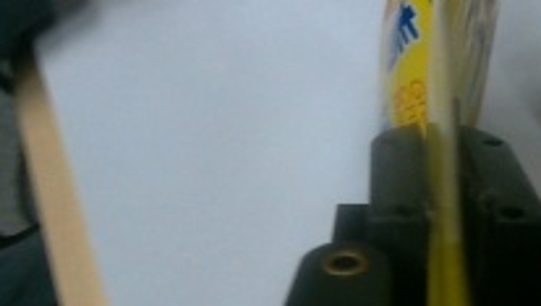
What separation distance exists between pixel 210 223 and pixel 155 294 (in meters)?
0.038

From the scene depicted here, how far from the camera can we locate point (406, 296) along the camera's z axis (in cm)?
7.7

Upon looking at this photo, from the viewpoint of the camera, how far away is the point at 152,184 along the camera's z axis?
0.287 meters

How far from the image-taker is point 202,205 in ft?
0.900

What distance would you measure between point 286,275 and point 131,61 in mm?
148

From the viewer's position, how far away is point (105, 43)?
1.090ft

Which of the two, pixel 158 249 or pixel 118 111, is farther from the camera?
pixel 118 111

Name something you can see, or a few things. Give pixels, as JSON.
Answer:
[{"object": "thin yellow film", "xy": [450, 268]}]

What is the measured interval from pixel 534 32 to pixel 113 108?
8.48 inches

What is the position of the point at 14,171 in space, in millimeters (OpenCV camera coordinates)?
(-456, 33, 1136)

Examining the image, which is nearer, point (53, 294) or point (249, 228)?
point (249, 228)

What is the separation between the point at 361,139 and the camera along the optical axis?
0.261 meters

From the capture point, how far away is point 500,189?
7.9 centimetres

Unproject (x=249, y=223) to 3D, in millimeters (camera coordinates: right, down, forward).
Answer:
(-8, 32, 263)

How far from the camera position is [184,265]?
266mm

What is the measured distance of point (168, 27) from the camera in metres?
0.323

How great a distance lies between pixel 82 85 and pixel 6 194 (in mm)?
882

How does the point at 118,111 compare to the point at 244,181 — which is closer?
the point at 244,181
